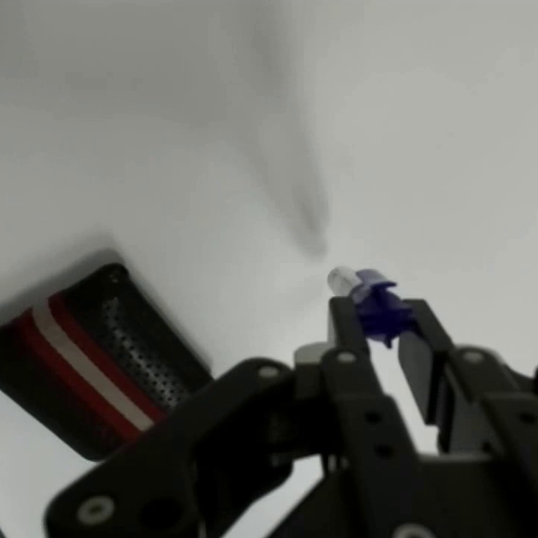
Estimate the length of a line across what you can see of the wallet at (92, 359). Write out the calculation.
Actual size ≈ 8.9 cm
Endpoints: (27, 411), (156, 310)
Size in pixels = √((156 - 27)² + (411 - 310)²) = 164 px
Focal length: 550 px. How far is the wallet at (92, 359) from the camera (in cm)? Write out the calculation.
Distance from the camera = focal length × actual size / size in pixels = 550 × 8.9 / 164 = 29.8 cm
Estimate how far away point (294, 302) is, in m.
0.319
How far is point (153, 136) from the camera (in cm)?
25.7
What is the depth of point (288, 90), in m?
0.256
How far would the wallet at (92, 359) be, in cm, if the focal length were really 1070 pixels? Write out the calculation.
Distance from the camera = focal length × actual size / size in pixels = 1070 × 8.9 / 164 = 58.1 cm
